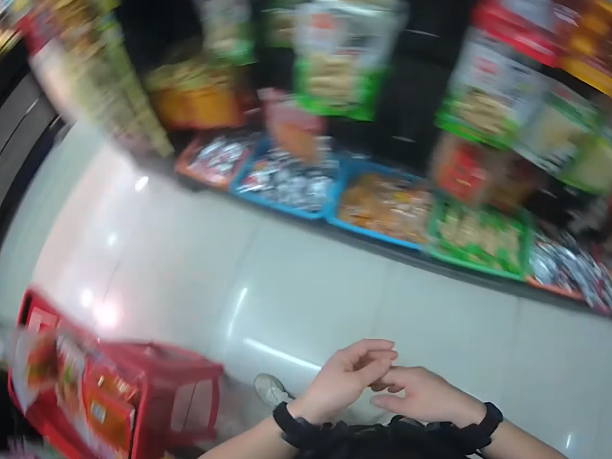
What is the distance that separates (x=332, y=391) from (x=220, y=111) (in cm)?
101.0

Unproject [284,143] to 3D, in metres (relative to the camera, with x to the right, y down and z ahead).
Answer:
(-0.071, -0.255, 0.976)

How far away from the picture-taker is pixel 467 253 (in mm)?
1074

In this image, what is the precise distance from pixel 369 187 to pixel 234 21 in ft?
2.513

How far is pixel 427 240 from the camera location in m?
1.071

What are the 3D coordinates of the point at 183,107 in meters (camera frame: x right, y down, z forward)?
(-0.432, -0.388, 1.008)

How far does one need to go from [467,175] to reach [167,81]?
0.940 meters

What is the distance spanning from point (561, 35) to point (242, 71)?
35.09 inches

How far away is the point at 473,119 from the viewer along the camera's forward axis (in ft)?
2.011

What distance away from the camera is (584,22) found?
1.001 ft

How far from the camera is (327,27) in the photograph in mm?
568

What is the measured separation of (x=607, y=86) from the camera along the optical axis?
1.199 ft

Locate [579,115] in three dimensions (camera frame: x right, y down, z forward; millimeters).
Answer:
(548, -237, 477)

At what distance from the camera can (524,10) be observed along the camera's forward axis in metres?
0.358

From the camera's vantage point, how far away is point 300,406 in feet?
1.055

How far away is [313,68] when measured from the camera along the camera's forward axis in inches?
25.43
